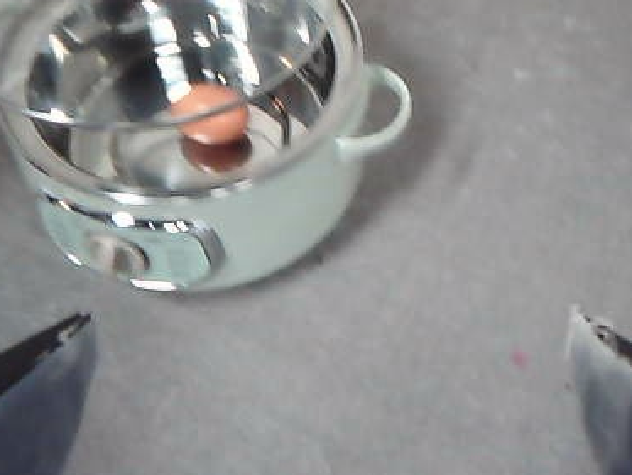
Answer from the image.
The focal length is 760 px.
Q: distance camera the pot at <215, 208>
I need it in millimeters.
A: 446 mm
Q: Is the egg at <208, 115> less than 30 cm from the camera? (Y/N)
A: N
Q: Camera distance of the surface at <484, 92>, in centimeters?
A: 64 cm
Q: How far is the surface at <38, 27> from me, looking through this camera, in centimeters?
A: 52 cm
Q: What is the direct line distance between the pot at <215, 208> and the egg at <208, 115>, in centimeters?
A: 8 cm
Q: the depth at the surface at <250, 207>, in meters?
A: 0.46 m
